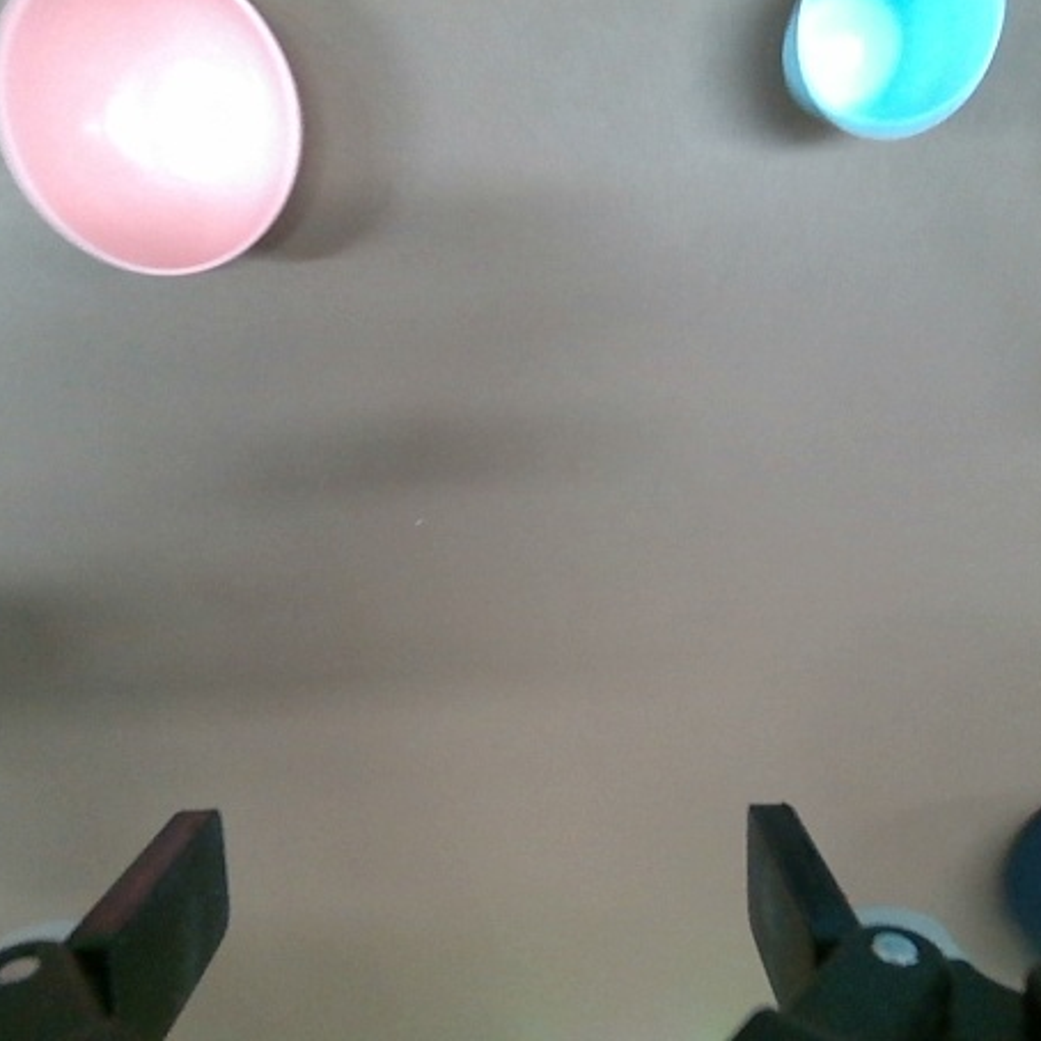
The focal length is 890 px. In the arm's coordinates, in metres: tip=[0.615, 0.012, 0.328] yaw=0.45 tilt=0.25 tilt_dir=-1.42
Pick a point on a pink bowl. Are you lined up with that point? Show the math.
Pink bowl: pixel (147, 106)
Going straight down, the gripper lands at: (568, 389)
Gap right in the image ~ -0.201 m
Gap up in the image ~ 0.143 m
Image right, in the arm's axes = (cos(yaw), sin(yaw)) = (cos(0.45), sin(0.45)) = (0.900, 0.435)
Image up, in the arm's axes = (-sin(yaw), cos(yaw)) = (-0.435, 0.900)
Move = gap right * image right + gap up * image up = -0.201 * (0.900, 0.435) + 0.143 * (-0.435, 0.900) = (-0.243, 0.041) m
Target = tip + move = (0.615, 0.012) + (-0.243, 0.041) = (0.372, 0.053) m
Length of the move = sqrt((-0.243)**2 + 0.041**2) = 0.246 m
Lined up (within 0.02 m)? 0.246 >= 0.02, so no
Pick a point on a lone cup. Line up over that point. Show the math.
Lone cup: pixel (897, 30)
Going straight down, the gripper lands at: (568, 389)
Gap right in the image ~ 0.150 m
Gap up in the image ~ 0.168 m
Image right, in the arm's axes = (cos(yaw), sin(yaw)) = (cos(0.45), sin(0.45)) = (0.900, 0.435)
Image up, in the arm's axes = (-sin(yaw), cos(yaw)) = (-0.435, 0.900)
Move = gap right * image right + gap up * image up = 0.150 * (0.900, 0.435) + 0.168 * (-0.435, 0.900) = (0.062, 0.216) m
Target = tip + move = (0.615, 0.012) + (0.062, 0.216) = (0.677, 0.228) m
Length of the move = sqrt(0.062**2 + 0.216**2) = 0.225 m
Lined up before the move (within 0.02 m)? 0.225 >= 0.02, so no
